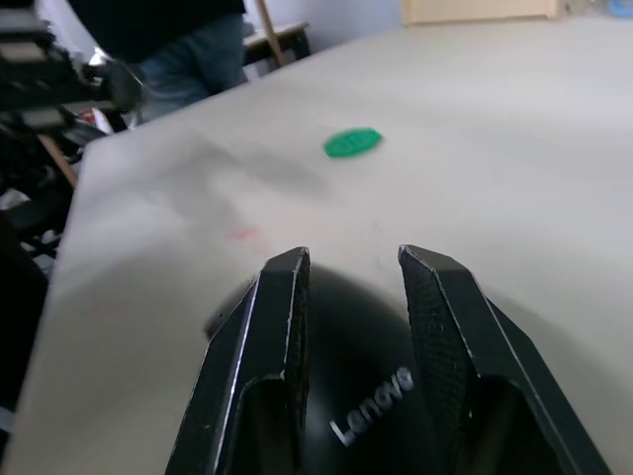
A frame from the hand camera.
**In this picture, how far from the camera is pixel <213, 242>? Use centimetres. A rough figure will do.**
26 centimetres.

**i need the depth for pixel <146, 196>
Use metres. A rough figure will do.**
0.37 metres.

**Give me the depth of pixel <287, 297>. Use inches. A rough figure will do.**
3 inches.

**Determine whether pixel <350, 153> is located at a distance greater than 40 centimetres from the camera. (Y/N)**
N.

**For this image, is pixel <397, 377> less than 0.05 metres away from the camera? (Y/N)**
N.

